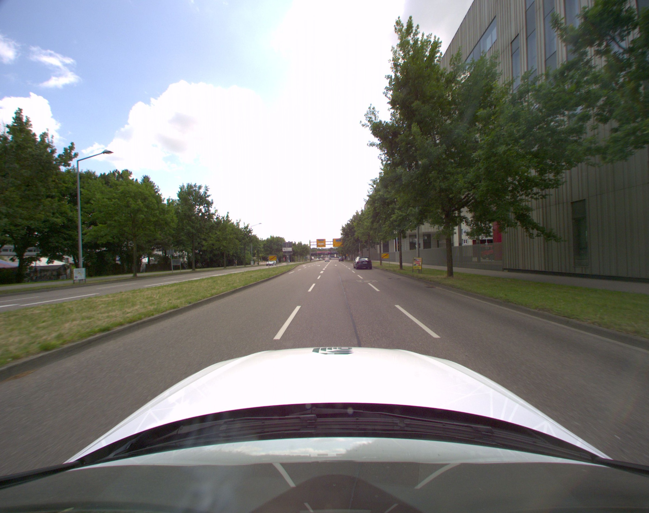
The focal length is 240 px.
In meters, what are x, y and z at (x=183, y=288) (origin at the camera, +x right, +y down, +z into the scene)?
(-6.45, 1.46, 10.74)

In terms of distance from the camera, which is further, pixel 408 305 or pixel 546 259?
pixel 546 259

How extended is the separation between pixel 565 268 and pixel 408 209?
10.8m

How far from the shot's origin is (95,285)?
1848 cm

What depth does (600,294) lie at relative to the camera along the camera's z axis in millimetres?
8042

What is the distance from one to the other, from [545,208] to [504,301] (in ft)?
39.9

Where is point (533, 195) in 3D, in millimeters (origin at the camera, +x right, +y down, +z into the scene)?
(11014, -3199, 13104)

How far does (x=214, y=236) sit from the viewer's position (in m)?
41.3

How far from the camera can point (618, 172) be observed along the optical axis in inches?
436

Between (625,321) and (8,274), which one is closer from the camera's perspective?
(625,321)

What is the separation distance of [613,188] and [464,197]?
23.1 feet

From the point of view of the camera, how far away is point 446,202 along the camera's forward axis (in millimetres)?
12757

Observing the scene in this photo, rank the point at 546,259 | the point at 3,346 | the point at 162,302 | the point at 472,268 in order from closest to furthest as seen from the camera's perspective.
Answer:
the point at 3,346 < the point at 162,302 < the point at 546,259 < the point at 472,268

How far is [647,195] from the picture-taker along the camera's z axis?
399 inches

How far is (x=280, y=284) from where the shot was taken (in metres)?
12.9

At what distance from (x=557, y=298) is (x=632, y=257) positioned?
7816 mm

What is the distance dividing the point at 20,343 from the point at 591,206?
20342mm

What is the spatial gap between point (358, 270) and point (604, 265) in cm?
1657

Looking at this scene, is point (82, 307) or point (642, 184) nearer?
point (82, 307)

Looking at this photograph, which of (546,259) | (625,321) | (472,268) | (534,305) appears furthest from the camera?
(472,268)

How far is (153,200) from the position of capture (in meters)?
23.3

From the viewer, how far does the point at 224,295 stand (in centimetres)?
926

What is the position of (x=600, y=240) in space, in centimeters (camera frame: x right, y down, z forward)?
(1335, -72, 1196)
